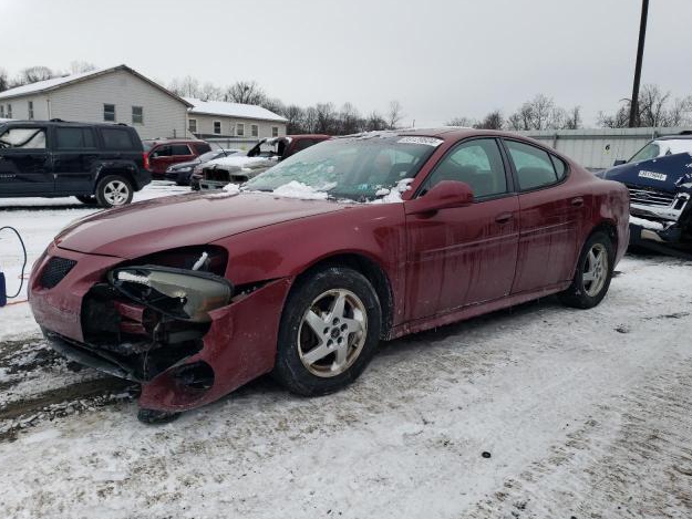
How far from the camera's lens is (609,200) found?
5086 millimetres

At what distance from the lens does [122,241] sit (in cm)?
284

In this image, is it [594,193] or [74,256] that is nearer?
[74,256]

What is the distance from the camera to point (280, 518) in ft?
6.90

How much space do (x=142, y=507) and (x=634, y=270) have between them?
21.4ft

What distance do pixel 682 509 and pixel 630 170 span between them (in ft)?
23.0

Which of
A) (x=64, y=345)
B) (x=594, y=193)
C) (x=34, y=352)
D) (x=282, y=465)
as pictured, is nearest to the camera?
(x=282, y=465)

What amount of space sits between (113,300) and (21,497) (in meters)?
0.93

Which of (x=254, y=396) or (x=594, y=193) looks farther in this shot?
(x=594, y=193)

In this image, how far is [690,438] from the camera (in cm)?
278

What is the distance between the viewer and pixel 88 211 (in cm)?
1124

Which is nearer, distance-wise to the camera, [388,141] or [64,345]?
[64,345]

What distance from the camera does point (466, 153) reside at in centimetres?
402

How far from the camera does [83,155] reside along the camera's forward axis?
37.6ft

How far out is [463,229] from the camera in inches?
146

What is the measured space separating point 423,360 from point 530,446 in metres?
1.12

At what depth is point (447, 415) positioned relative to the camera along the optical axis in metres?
2.94

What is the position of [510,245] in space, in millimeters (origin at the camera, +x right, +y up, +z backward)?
(1177, 103, -4062)

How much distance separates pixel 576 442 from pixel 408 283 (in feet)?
4.11

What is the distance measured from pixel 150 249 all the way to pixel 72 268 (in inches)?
17.8

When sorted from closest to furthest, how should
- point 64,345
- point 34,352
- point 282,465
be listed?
point 282,465 < point 64,345 < point 34,352

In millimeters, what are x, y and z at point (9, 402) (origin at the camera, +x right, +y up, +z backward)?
(-1727, -733, -2913)

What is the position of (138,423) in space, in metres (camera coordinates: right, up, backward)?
(-1.00, -0.79, -2.74)
